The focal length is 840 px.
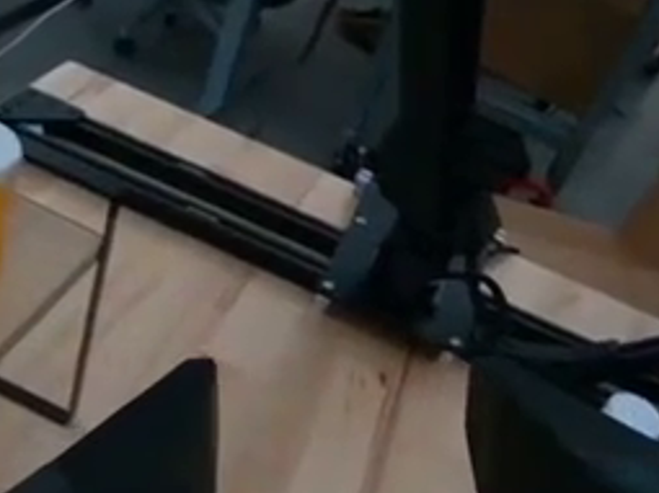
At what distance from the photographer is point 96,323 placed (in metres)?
0.580

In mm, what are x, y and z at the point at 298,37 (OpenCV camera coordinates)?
(-128, -823, 3307)

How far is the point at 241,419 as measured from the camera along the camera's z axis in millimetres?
556

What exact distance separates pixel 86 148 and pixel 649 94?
3.749 metres

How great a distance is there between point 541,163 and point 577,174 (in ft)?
1.883

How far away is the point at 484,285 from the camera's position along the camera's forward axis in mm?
697

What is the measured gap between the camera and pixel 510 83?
2497 mm

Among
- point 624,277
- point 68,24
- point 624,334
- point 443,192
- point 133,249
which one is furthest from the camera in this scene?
point 68,24

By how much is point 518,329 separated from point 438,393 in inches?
4.37

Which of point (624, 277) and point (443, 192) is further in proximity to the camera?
point (624, 277)

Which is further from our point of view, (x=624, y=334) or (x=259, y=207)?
(x=624, y=334)

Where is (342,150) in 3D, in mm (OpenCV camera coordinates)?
(35, -299, 2642)

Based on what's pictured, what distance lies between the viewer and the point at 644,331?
80.0 cm

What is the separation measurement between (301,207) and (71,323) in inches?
10.48

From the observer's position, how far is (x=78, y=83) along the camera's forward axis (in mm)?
820

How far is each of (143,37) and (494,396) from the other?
3.007m

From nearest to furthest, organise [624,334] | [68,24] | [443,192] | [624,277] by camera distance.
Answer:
[443,192]
[624,334]
[624,277]
[68,24]

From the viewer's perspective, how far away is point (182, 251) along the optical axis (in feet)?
2.213

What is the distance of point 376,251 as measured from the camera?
0.697 meters

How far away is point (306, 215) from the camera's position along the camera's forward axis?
74.2cm

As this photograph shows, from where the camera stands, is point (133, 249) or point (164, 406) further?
point (133, 249)

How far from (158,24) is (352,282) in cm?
258.1

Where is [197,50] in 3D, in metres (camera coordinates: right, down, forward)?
(-0.477, -0.702, 2.983)
